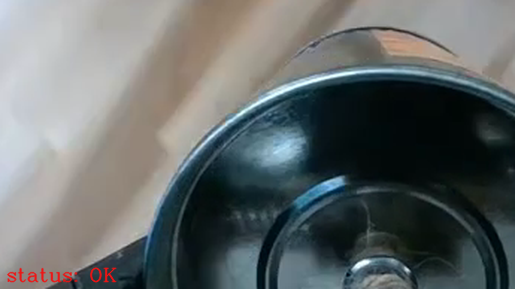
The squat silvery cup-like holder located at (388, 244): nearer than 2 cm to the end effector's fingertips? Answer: no
